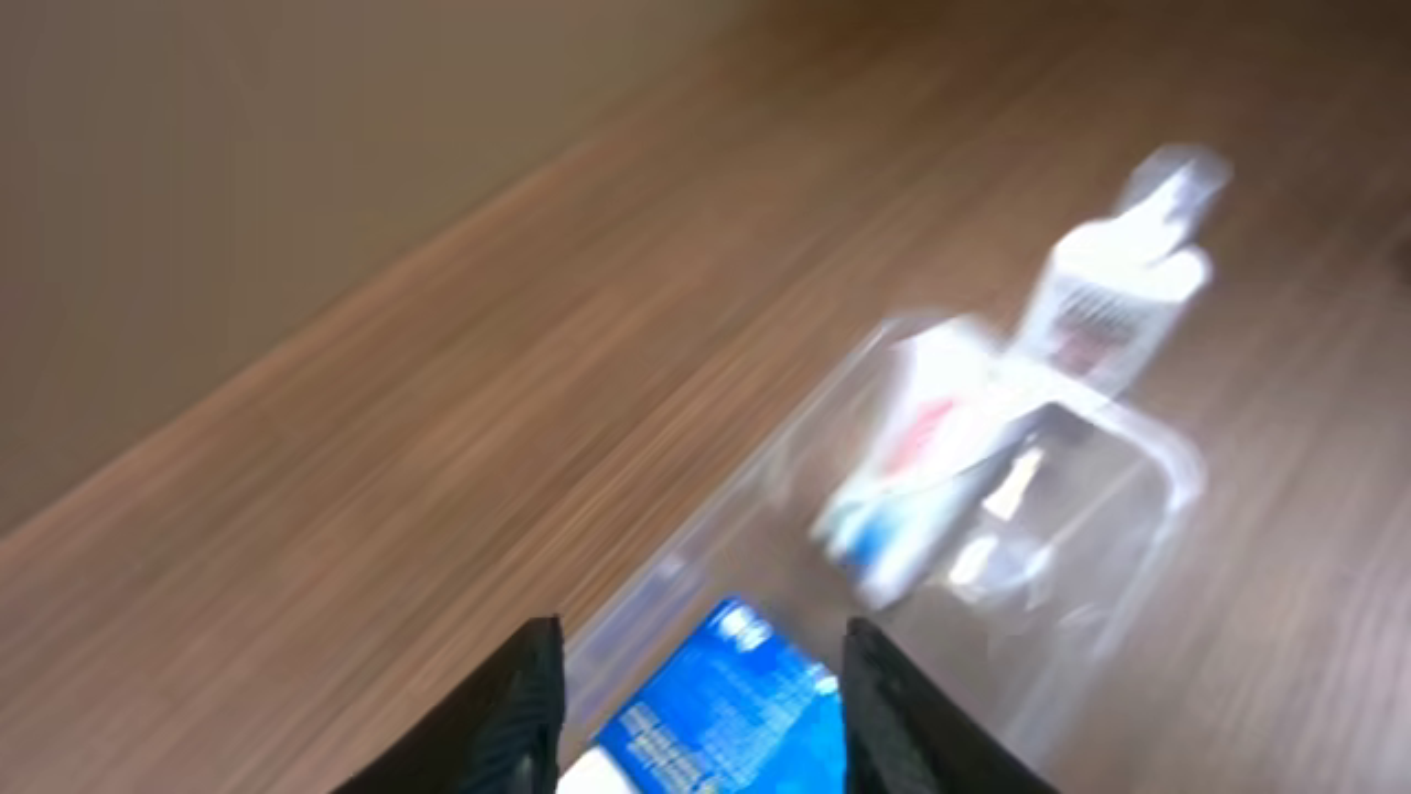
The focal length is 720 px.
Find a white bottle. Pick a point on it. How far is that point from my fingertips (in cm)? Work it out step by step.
Where the fingertips would meet: at (701, 651), depth ≈ 9.5 cm
White bottle: at (1125, 272), depth ≈ 31.3 cm
Ahead = object depth - fingertip depth = 31.3 - 9.5 = 21.8 cm
Right of the fingertips ≈ 18.4 cm
Down from the fingertips ≈ -8.9 cm
Distance = √(ahead² + right² + down²) = √(21.8² + 18.4² + (-8.9)²) = 29.9 cm
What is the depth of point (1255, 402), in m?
0.37
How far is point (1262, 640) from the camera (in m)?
0.31
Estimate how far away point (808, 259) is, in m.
0.46
